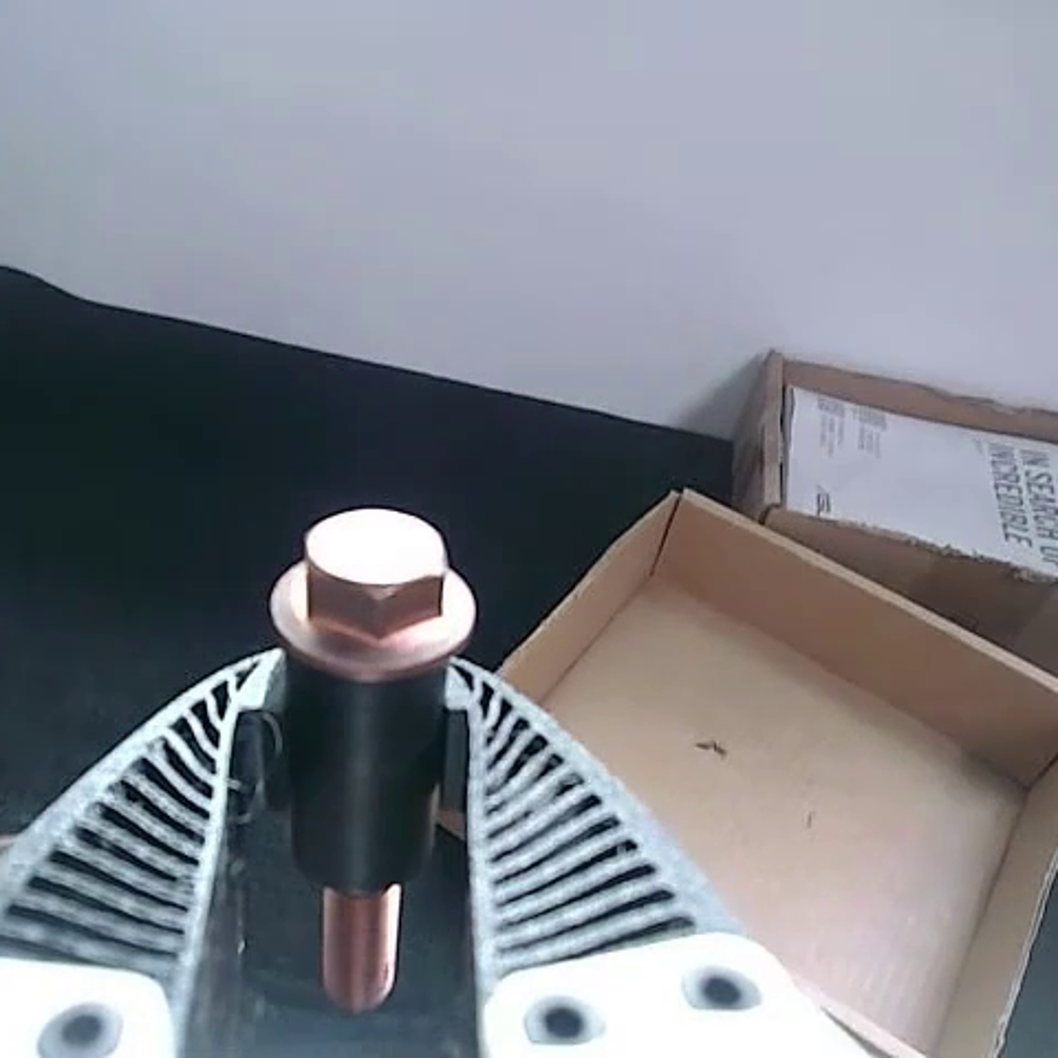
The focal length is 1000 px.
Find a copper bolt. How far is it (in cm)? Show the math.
Pixel: (360, 924)
Opposite edges: (322, 949), (395, 949)
Size in pixels = 395 - 322 = 73 px
Real size: about 1.0 cm
Depth = focal length * real size / size in pixels = 1000 * 1.0 / 73 = 13.7 cm
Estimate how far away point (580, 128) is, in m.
0.407
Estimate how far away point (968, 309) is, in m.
0.417
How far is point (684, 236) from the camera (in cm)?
42.6
